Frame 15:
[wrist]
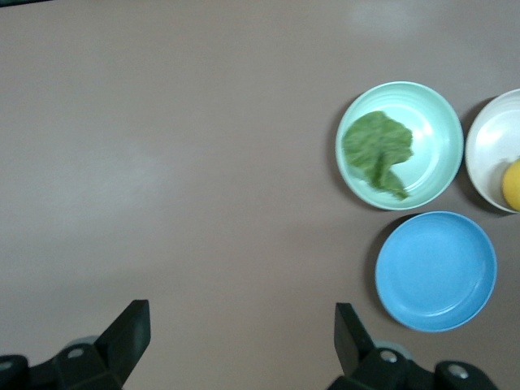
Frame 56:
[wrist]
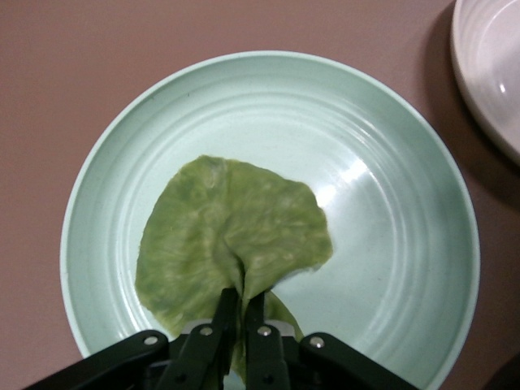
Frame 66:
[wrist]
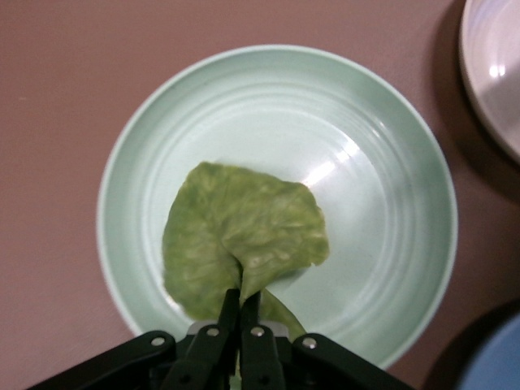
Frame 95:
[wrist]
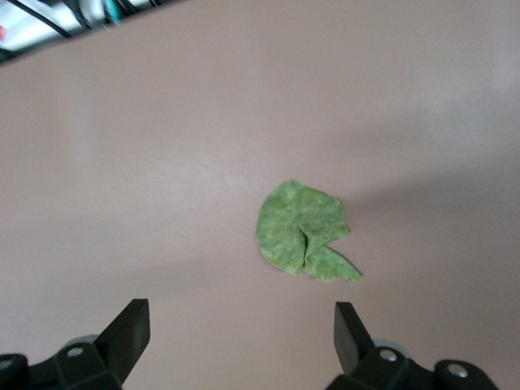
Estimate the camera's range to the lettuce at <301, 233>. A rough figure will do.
It's 365 mm away.
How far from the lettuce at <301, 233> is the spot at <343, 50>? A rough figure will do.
207 mm
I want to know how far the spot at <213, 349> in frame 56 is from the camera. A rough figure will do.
About 109 mm.
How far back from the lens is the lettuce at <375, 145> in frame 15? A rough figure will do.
About 497 mm.
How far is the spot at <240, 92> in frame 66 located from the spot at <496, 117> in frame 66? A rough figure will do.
Straight line: 158 mm.
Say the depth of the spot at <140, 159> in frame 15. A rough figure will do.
It's about 500 mm away.
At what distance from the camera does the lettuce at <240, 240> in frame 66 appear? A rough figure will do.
Somewhere near 159 mm.
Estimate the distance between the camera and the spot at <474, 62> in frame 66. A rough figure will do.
Estimated at 195 mm.
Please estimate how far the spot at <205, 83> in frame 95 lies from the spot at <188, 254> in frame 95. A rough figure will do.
Straight line: 209 mm.
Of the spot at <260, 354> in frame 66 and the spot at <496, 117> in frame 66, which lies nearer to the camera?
That's the spot at <260, 354> in frame 66.
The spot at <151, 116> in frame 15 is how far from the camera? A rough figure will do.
Close to 497 mm.
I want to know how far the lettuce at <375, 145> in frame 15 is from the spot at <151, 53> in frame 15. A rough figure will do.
381 mm or so.
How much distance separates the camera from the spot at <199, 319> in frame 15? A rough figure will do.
520 mm from the camera.
